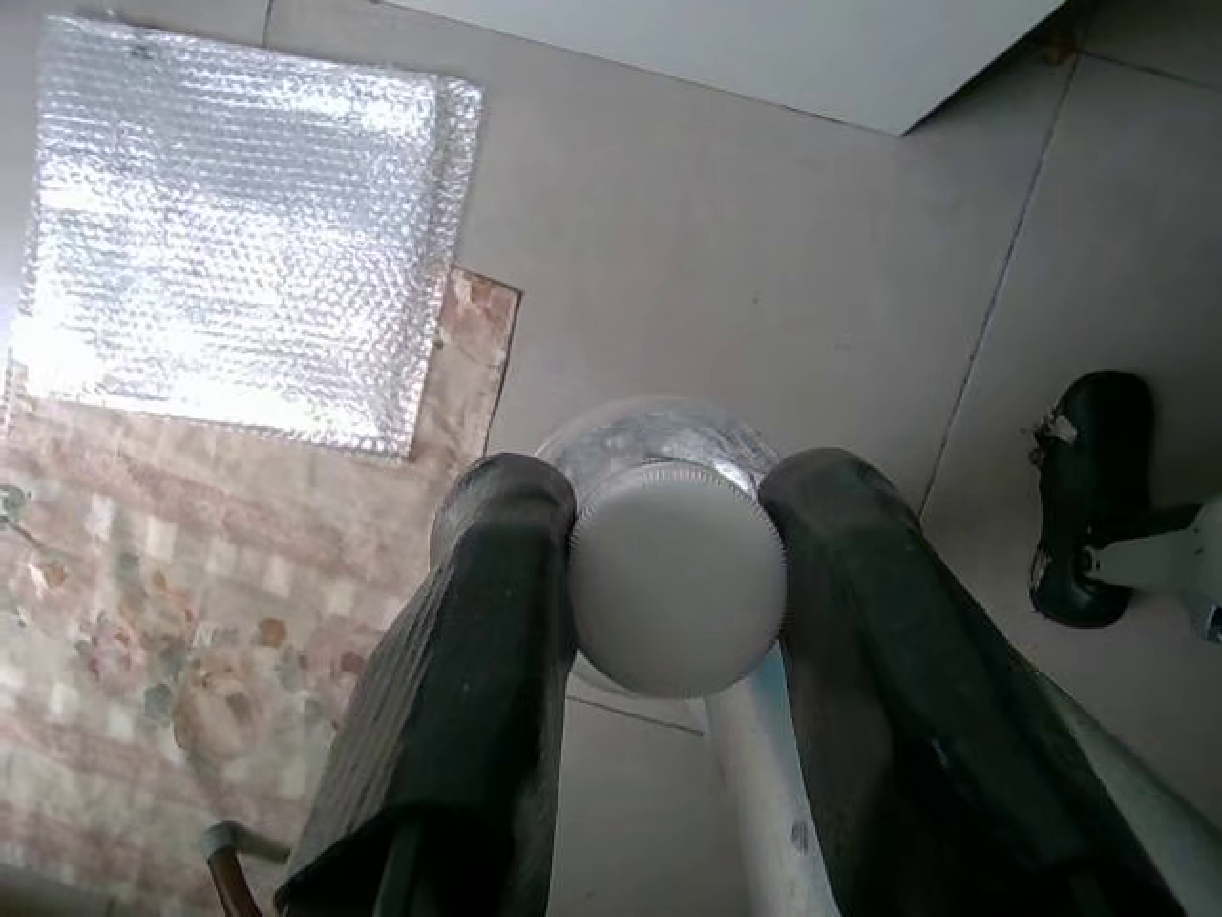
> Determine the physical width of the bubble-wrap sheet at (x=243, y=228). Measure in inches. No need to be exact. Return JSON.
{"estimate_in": 12}
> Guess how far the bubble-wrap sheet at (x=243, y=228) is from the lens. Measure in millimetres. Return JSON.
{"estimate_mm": 582}
